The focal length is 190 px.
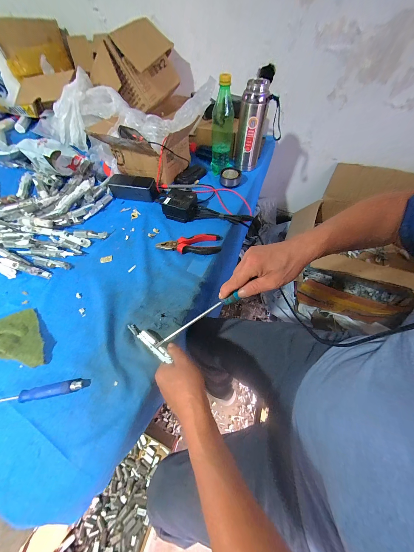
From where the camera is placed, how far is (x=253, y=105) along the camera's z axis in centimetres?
51.7

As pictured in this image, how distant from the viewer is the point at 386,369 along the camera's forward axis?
10.67 inches

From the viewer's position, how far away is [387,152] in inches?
31.29

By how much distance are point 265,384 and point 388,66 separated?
1.024 m

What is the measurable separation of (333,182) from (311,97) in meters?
0.338

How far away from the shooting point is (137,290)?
420 millimetres

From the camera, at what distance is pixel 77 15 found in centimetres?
80.0

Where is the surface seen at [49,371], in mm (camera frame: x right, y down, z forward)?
(-273, 165, 337)

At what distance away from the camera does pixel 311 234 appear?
29.7 centimetres

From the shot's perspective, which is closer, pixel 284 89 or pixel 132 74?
pixel 132 74

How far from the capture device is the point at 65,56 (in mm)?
773

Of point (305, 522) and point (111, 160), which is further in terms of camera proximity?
point (111, 160)

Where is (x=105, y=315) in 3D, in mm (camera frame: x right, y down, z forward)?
(-201, 78, 386)

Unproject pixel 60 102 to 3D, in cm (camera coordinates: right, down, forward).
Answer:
(-45.5, -53.9, 60.5)

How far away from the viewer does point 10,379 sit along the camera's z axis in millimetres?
330

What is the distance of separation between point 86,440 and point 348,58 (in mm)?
1219

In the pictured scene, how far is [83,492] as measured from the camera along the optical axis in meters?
0.261

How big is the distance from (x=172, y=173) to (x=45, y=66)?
672 millimetres

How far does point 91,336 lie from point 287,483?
43.1 centimetres

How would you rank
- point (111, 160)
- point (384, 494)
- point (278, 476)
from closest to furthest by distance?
point (384, 494) → point (278, 476) → point (111, 160)

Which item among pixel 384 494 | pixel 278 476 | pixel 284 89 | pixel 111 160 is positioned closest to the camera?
pixel 384 494

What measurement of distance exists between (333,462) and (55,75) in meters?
1.368

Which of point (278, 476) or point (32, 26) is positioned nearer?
point (278, 476)
